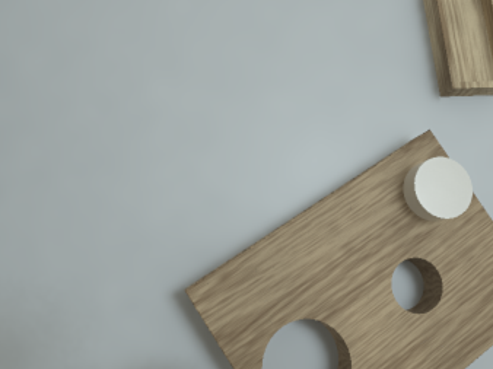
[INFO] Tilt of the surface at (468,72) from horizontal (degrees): 0
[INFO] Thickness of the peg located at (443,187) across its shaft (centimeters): 3
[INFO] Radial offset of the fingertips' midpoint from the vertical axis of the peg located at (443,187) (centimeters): 12
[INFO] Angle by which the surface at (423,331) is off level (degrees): 0
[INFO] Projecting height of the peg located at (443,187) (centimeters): 1
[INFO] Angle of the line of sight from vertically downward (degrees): 15
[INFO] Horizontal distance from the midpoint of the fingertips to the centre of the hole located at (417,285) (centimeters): 9
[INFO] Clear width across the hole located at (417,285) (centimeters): 3
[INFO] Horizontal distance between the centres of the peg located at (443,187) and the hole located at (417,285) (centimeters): 5
